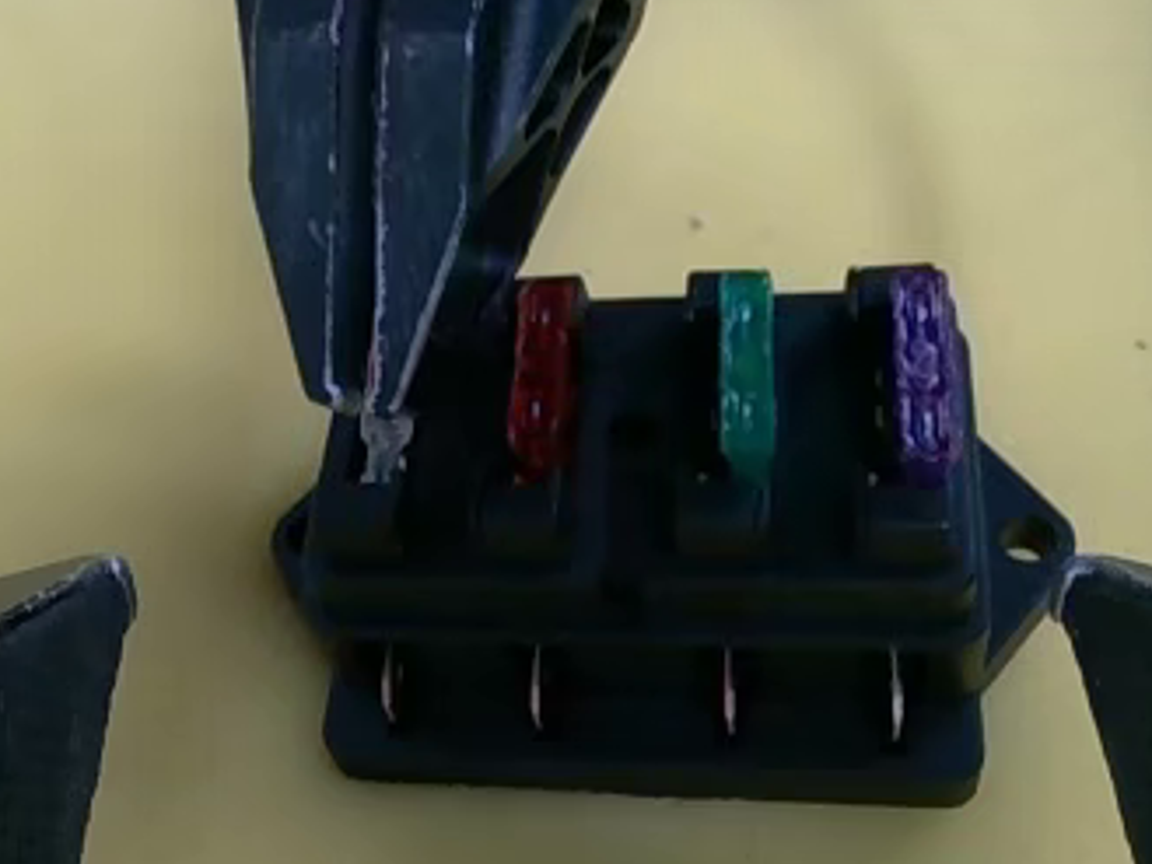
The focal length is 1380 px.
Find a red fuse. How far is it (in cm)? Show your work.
Pixel: (547, 313)
Edges: (538, 481), (550, 282)
Span in pixels = sqrt((550 - 538)**2 + (481 - 282)**2) = 199 px
True span ~ 1.8 cm
Distance from the camera = focal length * true span / span in pixels = 1380 * 1.8 / 199 = 12.5 cm
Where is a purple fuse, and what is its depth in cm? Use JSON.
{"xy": [929, 351], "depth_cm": 12.0}
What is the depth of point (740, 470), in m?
0.117
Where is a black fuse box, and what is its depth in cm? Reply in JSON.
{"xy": [663, 610], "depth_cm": 12.2}
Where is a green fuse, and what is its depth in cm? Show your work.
Pixel: (744, 295)
Edges: (747, 271), (747, 480)
Span in pixels = 480 - 271 = 209 px
True span ~ 1.9 cm
Distance from the camera = focal length * true span / span in pixels = 1380 * 1.9 / 209 = 12.5 cm
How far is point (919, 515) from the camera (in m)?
0.115
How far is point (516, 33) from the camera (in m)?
0.103
